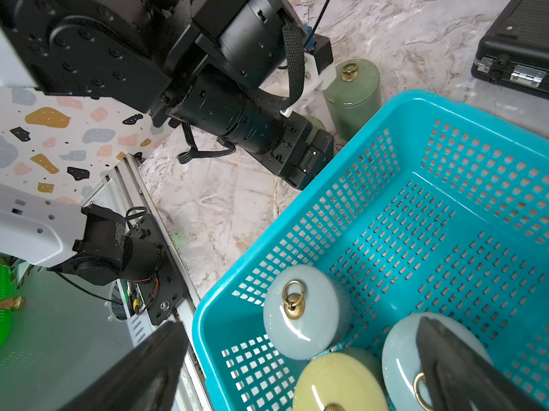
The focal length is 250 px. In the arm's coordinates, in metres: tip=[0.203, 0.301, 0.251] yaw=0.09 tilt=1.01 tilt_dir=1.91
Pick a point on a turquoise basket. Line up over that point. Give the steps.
Turquoise basket: at (527, 157)
Spot straight below the gripper: (375, 335)
Offset right in the picture ≈ 0.159 m
Offset up in the picture ≈ 0.130 m
Picture right, in the arm's axes = (cos(yaw), sin(yaw)) = (cos(0.09), sin(0.09)) = (0.996, 0.090)
Picture up, in the arm's axes = (-sin(yaw), cos(yaw)) = (-0.090, 0.996)
Move = offset right · picture right + offset up · picture up = 0.159 · (0.996, 0.090) + 0.130 · (-0.090, 0.996) = (0.147, 0.144) m
Target = tip + move = (0.203, 0.301) + (0.147, 0.144) = (0.350, 0.445) m
Distance to move = √(0.147² + 0.144²) = 0.206 m
Already lined up (within 0.02 m)? 0.206 ≥ 0.02, so no
